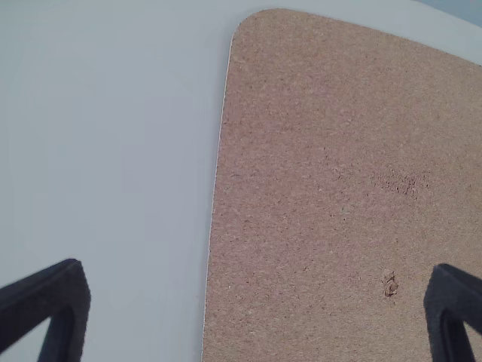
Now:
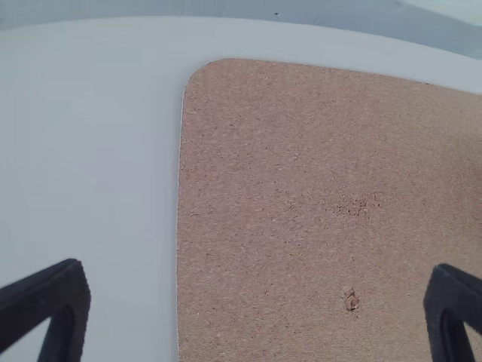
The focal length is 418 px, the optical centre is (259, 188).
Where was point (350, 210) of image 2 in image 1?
[399, 188]
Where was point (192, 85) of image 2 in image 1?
[242, 32]
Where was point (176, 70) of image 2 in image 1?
[224, 14]
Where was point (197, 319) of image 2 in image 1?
[227, 293]
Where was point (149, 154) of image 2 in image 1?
[188, 102]
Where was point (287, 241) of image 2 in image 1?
[332, 214]
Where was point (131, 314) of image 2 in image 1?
[153, 283]
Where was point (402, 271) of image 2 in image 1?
[442, 258]
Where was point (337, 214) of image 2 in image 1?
[385, 190]
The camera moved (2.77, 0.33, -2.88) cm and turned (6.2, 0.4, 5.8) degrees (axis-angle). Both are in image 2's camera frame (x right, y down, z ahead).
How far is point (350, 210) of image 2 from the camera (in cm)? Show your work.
In image 1: (399, 188)
Lens distortion: too large to triangulate
Depth ≈ 29.9 cm
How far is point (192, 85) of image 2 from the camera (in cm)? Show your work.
In image 1: (242, 32)
Lens distortion: too large to triangulate
Depth ≈ 30.3 cm
